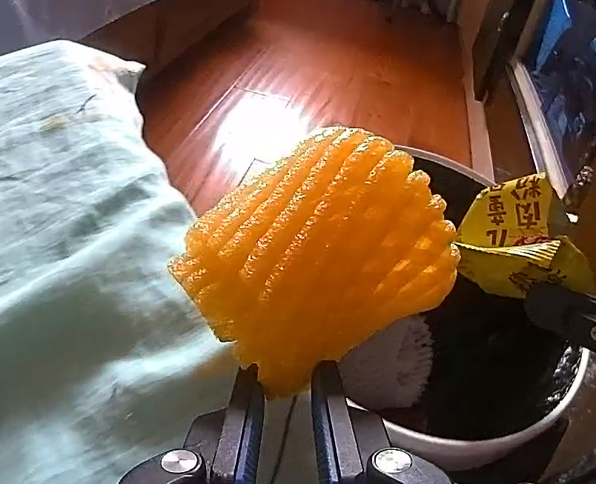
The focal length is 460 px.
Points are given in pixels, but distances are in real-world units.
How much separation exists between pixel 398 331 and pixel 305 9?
180.5 cm

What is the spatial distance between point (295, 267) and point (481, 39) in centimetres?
148.2

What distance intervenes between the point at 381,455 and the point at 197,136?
3.405 feet

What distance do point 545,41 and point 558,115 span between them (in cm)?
24.8

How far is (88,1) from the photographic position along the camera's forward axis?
66.8cm

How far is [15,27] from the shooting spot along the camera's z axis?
1.721 feet

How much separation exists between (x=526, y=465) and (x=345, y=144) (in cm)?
18.1

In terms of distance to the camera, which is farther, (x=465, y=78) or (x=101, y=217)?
(x=465, y=78)

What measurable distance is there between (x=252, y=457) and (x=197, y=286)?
0.158 ft

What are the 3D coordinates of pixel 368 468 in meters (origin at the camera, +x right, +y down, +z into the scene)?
(0.013, 0.040, 0.074)

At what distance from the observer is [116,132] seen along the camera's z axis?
23.5cm

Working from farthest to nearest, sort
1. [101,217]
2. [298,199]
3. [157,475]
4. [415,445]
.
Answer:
[101,217], [415,445], [298,199], [157,475]

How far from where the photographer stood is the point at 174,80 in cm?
120.0

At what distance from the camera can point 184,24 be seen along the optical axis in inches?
44.15

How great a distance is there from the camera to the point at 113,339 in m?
0.151

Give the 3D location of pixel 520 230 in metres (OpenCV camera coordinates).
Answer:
(0.092, -0.005, 0.174)

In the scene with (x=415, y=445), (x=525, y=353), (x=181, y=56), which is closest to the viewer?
(x=415, y=445)

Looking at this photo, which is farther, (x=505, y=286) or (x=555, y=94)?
(x=555, y=94)

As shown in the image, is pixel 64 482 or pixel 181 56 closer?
pixel 64 482

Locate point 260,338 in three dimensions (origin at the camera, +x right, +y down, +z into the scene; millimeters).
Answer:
(-9, 23, 108)

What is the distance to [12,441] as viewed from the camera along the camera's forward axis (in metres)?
0.120

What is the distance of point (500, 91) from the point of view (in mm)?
1001

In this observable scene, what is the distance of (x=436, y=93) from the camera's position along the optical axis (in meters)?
1.444
